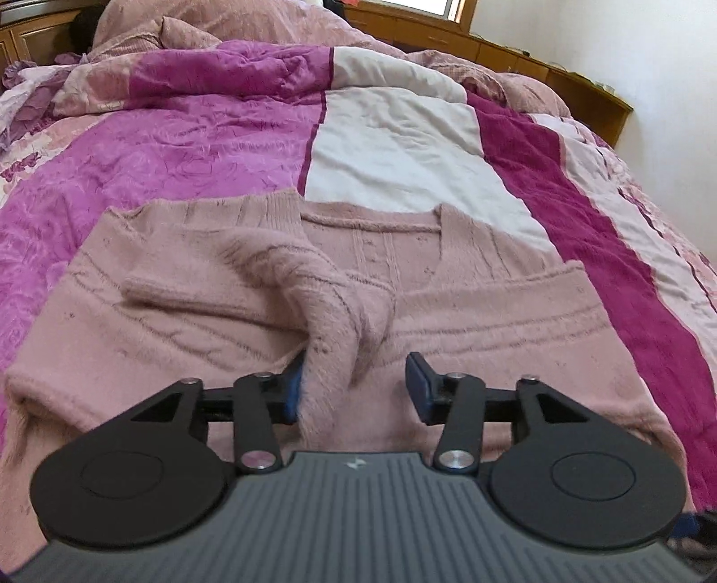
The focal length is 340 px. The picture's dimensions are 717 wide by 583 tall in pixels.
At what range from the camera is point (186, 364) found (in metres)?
0.153

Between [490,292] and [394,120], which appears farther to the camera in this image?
[394,120]

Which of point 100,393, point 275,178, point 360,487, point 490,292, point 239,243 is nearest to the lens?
point 360,487

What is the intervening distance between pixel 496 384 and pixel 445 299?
73mm

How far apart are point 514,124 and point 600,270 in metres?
0.342

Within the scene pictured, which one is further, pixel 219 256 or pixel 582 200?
pixel 582 200

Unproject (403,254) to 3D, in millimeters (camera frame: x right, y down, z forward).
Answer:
(38, -23, 278)

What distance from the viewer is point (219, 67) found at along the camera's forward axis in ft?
1.511

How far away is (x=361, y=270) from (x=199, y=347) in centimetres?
13.4

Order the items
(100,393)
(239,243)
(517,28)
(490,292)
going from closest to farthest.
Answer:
(100,393) < (239,243) < (490,292) < (517,28)

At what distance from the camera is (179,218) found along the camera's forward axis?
9.68 inches

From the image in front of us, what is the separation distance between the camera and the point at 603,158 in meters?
0.610

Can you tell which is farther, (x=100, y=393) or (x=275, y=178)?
(x=275, y=178)

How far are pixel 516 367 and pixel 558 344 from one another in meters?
0.054

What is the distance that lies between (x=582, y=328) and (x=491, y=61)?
7.693 ft

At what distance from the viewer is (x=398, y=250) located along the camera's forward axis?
0.919ft

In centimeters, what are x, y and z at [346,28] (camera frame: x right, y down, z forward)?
(-4.3, -87.0, 91.4)

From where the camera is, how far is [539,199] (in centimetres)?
41.3

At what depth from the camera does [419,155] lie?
17.59 inches

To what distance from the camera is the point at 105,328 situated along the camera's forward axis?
5.93 inches

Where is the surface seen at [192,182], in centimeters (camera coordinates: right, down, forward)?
(-17.5, -10.4, 31.2)

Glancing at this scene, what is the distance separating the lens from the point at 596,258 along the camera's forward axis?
0.334m

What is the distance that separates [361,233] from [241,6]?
0.947 m
